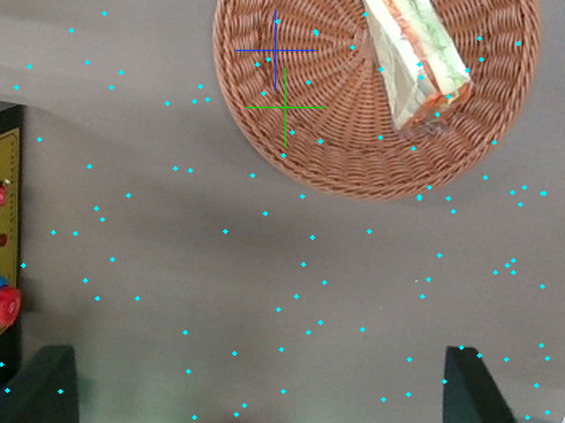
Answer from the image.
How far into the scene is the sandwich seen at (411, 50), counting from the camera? 503 millimeters
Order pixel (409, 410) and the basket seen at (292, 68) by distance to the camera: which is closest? the basket seen at (292, 68)
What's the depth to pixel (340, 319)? 711 millimeters
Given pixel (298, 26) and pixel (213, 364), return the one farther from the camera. pixel (213, 364)
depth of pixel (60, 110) 666 millimeters
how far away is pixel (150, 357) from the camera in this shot 758 millimeters
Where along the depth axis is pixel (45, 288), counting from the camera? 743 millimeters
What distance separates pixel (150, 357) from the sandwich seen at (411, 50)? 475 millimeters
